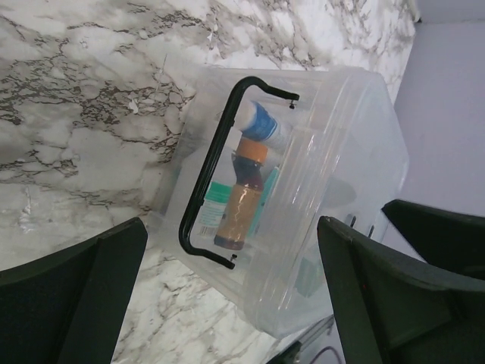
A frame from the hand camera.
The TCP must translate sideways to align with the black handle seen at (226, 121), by 0.003 m to the left.
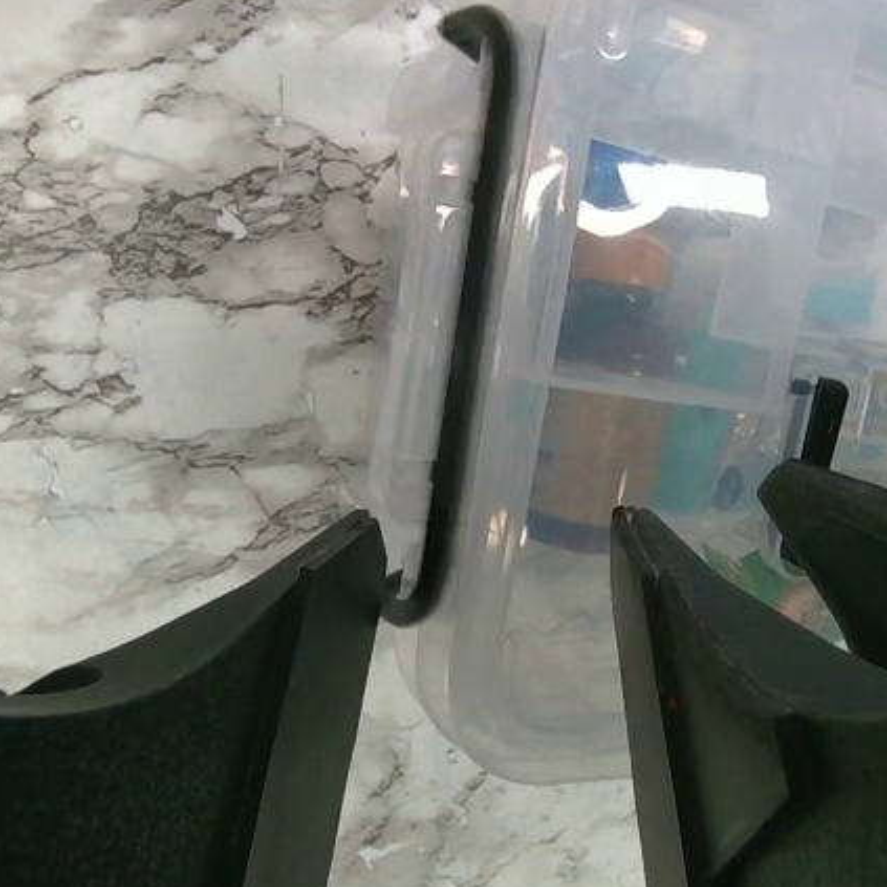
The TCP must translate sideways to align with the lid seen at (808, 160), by 0.059 m to the right.
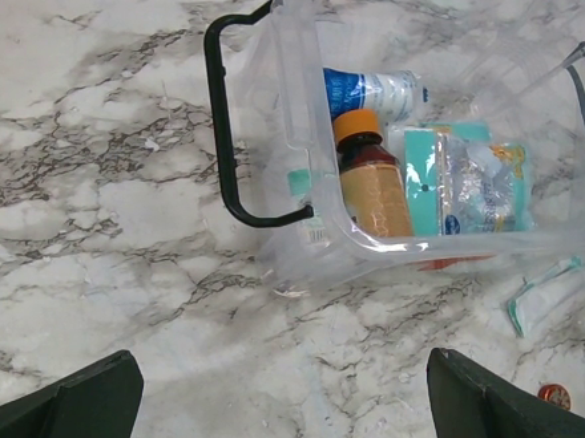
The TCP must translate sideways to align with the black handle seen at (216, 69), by 0.035 m to the left.
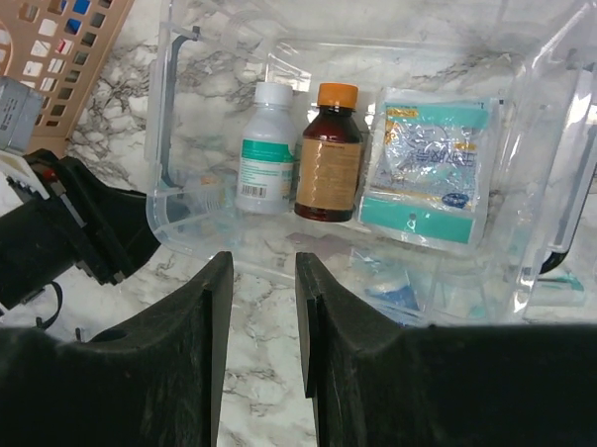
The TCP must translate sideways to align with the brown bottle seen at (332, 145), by 0.044 m to the right.
